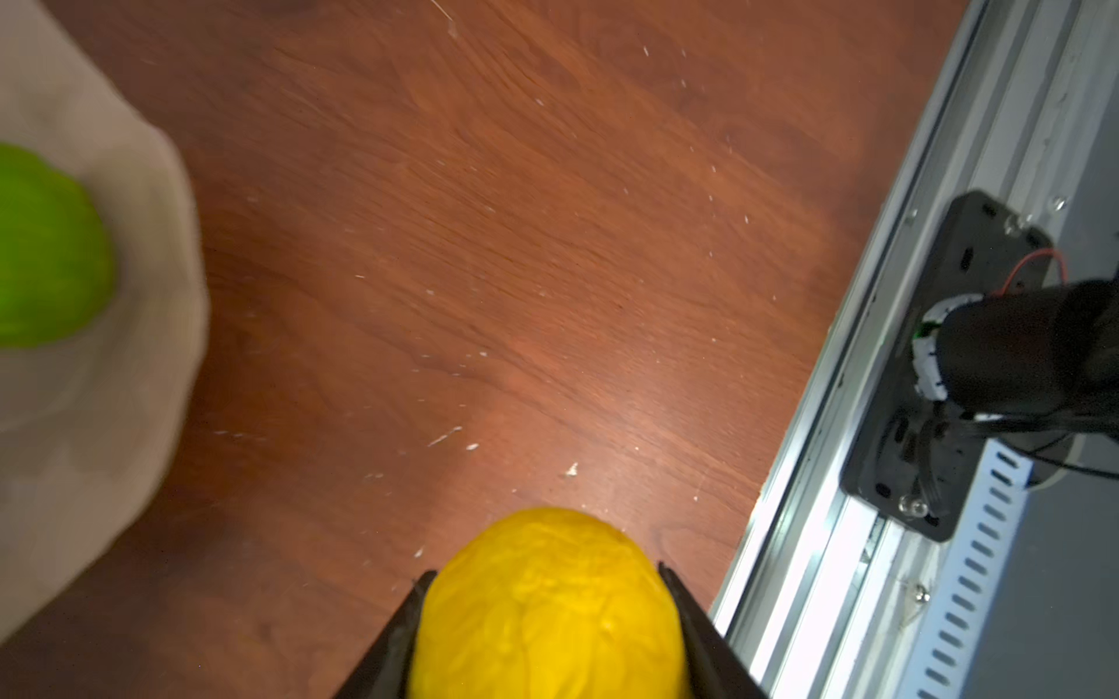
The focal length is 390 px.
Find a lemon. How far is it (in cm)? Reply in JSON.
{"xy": [548, 610], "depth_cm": 6.0}
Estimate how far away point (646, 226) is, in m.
0.23
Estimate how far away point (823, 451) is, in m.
0.24
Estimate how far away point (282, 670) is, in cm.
19.3
